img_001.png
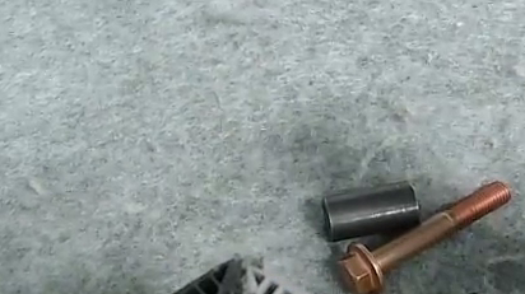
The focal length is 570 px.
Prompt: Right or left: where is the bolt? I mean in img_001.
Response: right

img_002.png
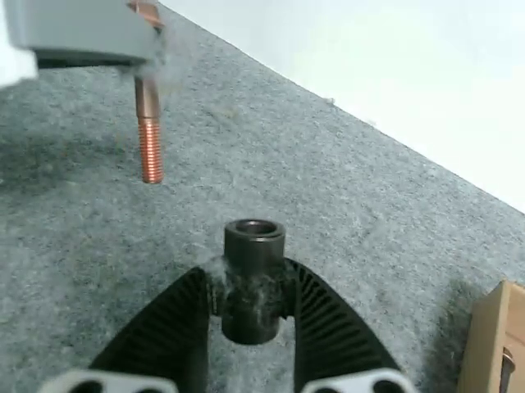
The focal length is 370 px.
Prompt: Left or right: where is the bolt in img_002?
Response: left

